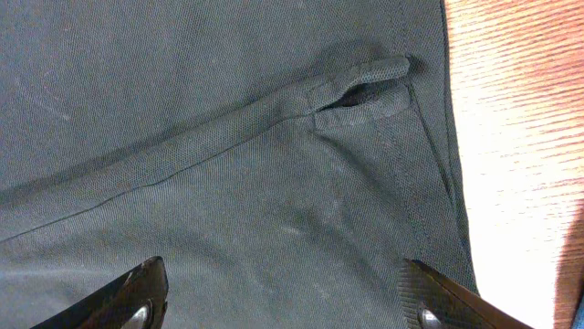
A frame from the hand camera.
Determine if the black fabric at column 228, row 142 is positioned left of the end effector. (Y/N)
Y
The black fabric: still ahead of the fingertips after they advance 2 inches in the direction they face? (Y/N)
Y
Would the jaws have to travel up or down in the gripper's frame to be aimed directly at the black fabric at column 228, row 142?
up
